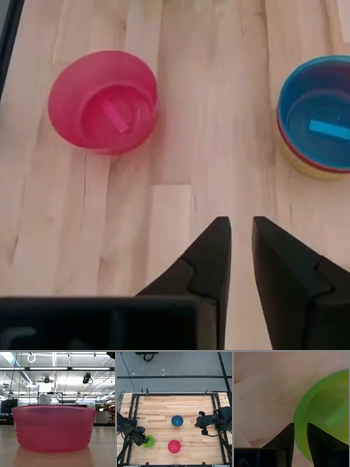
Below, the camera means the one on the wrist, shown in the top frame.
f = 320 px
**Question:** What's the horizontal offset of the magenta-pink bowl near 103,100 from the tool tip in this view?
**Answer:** 14.4 centimetres left

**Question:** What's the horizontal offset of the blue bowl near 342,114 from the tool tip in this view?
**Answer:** 12.7 centimetres right

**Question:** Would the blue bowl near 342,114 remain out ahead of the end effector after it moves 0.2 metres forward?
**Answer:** yes

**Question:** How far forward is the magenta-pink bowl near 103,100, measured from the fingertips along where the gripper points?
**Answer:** 29.3 centimetres

